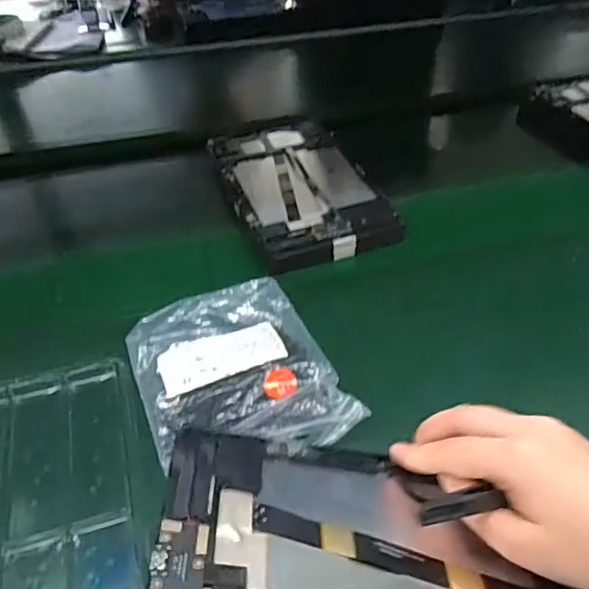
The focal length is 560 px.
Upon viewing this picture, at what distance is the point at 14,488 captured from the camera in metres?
0.393

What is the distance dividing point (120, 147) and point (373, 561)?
3.737 ft

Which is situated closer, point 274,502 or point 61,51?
point 274,502

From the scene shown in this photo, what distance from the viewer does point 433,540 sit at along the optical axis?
0.269m

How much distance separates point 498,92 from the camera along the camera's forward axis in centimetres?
164.7

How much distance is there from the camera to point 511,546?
0.253 meters

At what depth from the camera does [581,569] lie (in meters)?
0.243

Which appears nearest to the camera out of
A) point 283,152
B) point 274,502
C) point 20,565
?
point 274,502

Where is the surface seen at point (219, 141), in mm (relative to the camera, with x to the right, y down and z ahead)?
(-94, -191, 696)

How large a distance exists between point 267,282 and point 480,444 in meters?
0.274

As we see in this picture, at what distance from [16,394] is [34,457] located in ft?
0.200

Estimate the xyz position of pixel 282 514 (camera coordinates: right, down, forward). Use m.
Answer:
(-0.006, 0.103, 0.261)

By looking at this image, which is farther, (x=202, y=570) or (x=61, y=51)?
(x=61, y=51)

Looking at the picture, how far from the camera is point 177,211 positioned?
3.249ft

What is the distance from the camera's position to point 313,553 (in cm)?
24.8

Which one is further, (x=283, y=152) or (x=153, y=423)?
(x=283, y=152)

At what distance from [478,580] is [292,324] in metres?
0.260

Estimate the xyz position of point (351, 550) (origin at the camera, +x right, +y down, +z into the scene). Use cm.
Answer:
(2.6, 11.6, 25.3)

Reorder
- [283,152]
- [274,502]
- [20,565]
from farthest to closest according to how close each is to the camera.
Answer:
[283,152], [20,565], [274,502]

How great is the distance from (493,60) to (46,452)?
5.307 feet

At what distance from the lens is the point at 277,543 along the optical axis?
0.813 feet

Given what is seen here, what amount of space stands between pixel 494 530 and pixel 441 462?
0.038 m

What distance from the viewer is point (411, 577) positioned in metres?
0.252
